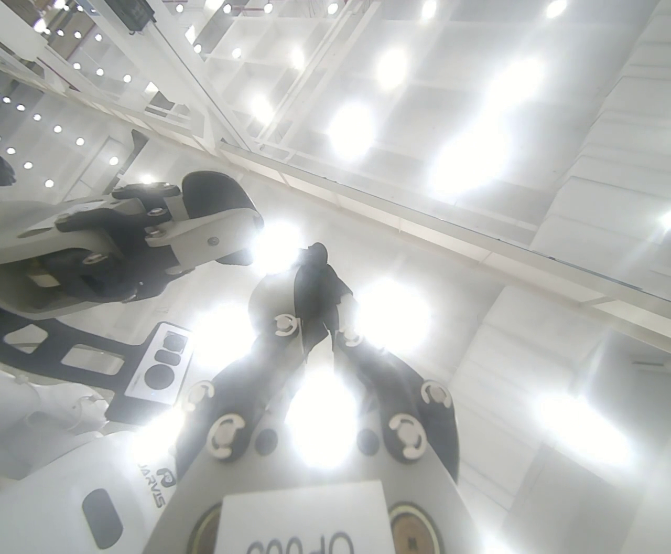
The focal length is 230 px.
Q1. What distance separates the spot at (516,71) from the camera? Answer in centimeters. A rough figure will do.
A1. 366

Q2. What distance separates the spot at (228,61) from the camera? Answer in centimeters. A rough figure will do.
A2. 499

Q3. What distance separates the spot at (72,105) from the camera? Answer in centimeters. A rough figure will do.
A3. 535

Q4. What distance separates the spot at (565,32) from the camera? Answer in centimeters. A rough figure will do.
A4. 354

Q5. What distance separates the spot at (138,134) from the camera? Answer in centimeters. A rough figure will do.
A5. 530

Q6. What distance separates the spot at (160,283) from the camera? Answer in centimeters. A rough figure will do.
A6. 12

